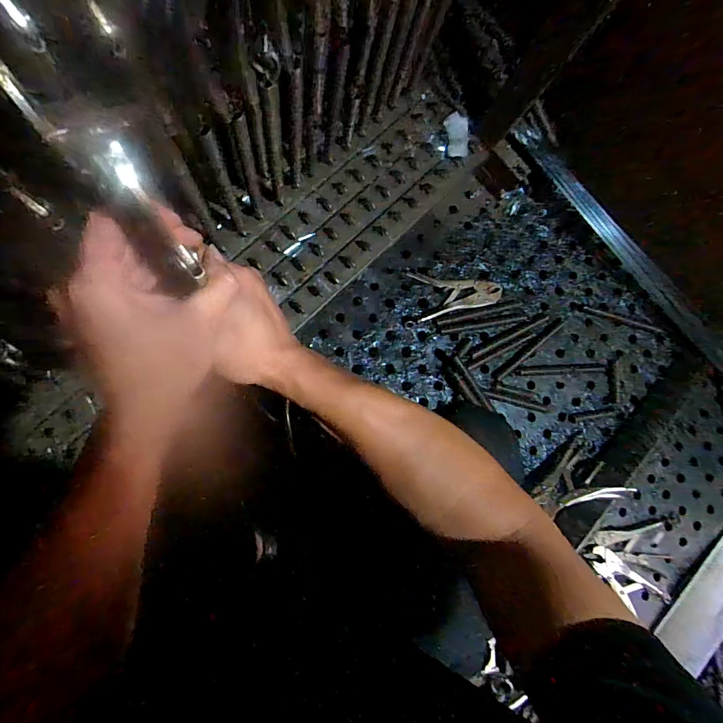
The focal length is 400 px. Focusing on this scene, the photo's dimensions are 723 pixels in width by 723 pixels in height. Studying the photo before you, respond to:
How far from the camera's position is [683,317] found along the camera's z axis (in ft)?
2.781

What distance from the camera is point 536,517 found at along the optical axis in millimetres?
324

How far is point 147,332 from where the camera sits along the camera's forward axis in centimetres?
25.0

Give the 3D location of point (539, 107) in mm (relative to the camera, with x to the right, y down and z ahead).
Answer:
(343, -489, 770)

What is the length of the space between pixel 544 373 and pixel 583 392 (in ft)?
0.339

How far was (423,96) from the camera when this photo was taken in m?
0.799

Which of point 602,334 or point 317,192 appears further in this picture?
point 602,334

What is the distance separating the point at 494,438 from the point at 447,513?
576 mm

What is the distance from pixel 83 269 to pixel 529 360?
2.888 ft

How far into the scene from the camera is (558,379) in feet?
3.036

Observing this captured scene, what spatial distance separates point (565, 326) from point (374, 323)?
0.457 meters

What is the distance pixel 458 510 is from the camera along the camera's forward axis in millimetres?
330

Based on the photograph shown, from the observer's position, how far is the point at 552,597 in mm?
300

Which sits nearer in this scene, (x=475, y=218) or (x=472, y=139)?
(x=472, y=139)

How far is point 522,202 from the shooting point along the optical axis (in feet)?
3.023

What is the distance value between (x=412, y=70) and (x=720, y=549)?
1266 millimetres

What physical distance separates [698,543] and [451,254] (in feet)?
2.894

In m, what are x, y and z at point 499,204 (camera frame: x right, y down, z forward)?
(0.314, -0.356, 0.907)

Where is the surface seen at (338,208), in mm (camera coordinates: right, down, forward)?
(-44, -294, 767)

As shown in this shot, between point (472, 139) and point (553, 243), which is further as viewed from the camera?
point (553, 243)

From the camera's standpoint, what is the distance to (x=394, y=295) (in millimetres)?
866
